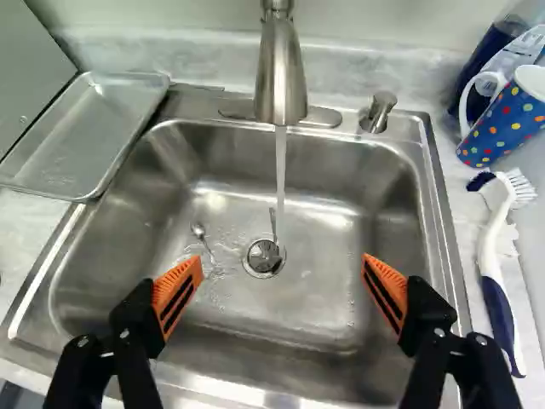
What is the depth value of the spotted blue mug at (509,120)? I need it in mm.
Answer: Looks like 267 mm.
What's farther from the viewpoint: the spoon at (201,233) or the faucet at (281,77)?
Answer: The spoon.
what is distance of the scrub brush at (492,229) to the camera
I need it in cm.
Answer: Looks like 29.4 cm.
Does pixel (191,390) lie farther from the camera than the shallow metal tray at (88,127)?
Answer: no
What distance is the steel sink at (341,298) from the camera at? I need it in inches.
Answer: About 17.7 in.
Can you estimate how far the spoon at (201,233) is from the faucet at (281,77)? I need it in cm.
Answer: 44.2 cm
